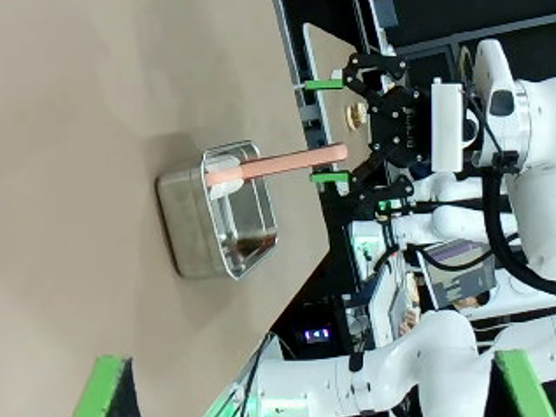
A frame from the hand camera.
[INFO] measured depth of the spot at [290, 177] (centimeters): 106.0
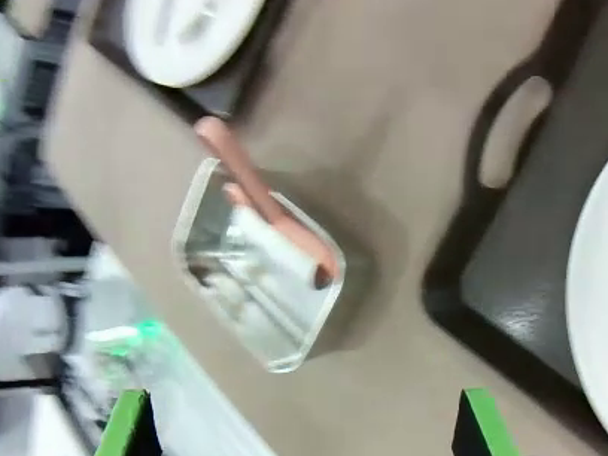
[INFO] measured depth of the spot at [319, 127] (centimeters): 48.1
